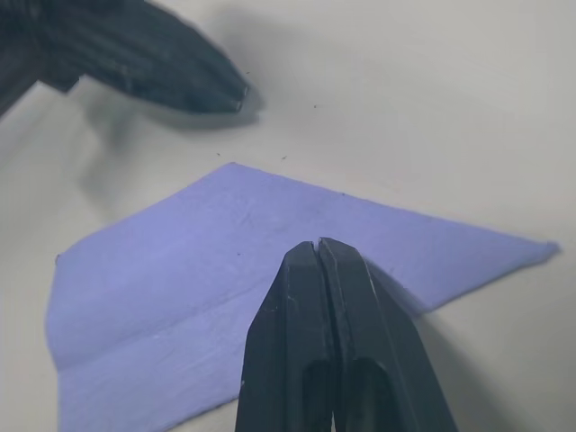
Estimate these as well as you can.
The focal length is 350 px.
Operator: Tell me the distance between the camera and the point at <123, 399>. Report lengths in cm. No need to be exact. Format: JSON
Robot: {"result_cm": 10}
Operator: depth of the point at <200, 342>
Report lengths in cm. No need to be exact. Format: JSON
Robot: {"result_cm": 10}
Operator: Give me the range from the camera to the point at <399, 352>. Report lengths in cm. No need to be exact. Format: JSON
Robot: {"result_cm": 6}
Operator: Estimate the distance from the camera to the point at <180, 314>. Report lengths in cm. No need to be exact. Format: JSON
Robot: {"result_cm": 11}
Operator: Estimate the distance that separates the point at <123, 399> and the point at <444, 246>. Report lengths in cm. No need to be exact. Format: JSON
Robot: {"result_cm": 10}
